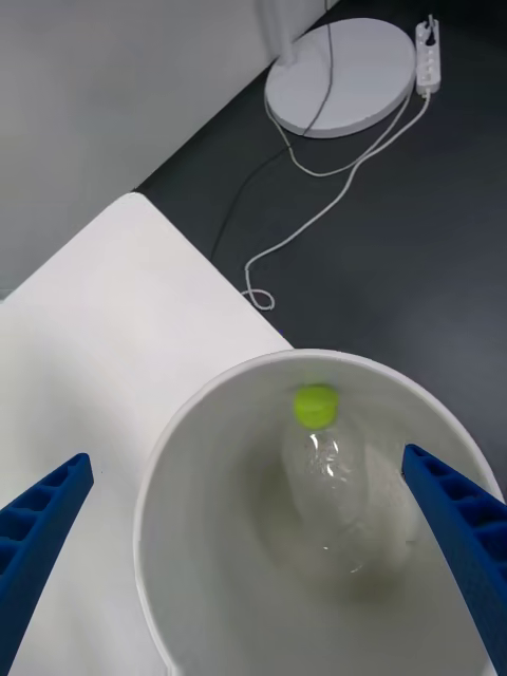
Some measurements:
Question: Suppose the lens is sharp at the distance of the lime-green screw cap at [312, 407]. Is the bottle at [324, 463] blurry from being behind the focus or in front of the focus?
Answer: behind the focus

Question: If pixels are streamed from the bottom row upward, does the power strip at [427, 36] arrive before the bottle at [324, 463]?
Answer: no

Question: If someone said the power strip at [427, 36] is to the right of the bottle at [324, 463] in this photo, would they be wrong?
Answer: no

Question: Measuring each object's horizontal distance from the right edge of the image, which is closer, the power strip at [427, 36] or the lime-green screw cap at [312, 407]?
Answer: the power strip

